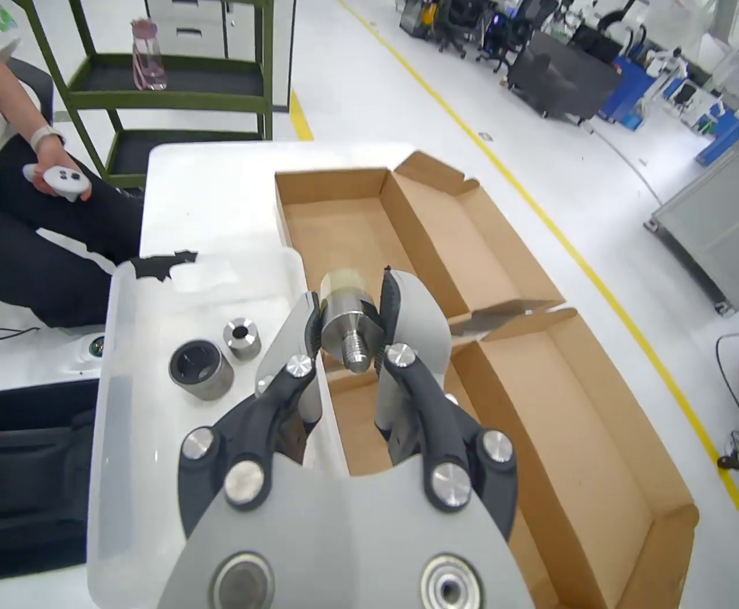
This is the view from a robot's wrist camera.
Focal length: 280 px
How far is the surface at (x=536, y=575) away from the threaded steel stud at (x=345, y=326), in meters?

0.42 meters

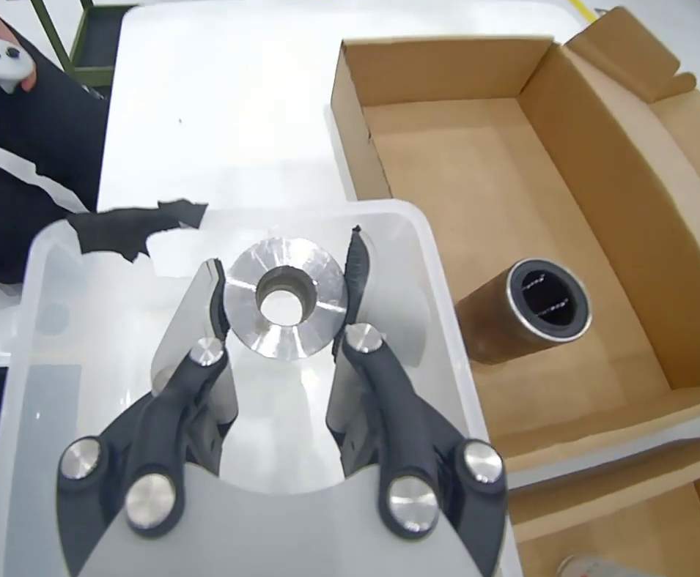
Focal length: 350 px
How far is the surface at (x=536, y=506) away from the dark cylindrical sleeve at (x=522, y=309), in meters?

0.10 meters

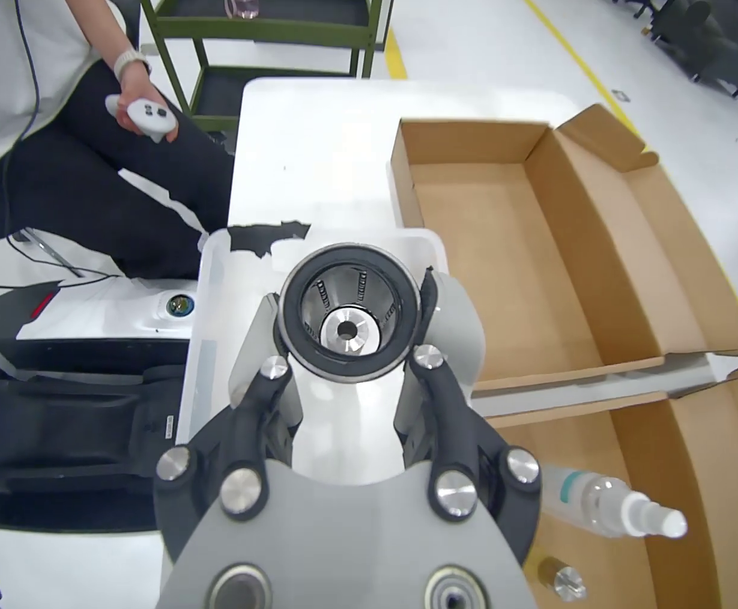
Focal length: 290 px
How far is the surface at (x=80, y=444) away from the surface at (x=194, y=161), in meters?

0.56 meters

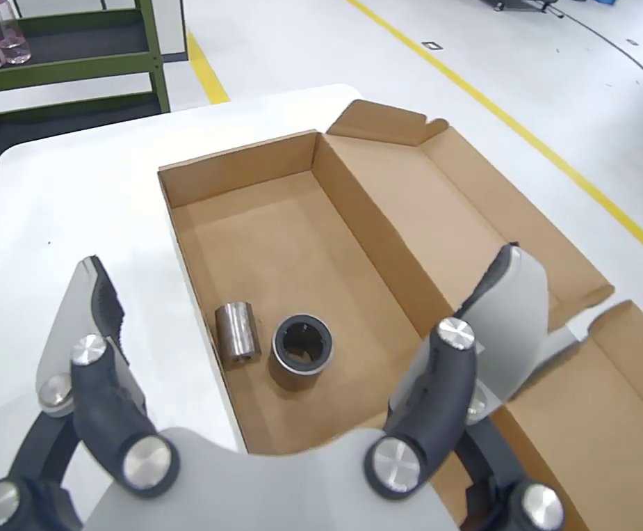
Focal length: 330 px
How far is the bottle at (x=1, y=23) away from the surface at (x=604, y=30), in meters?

4.19 meters

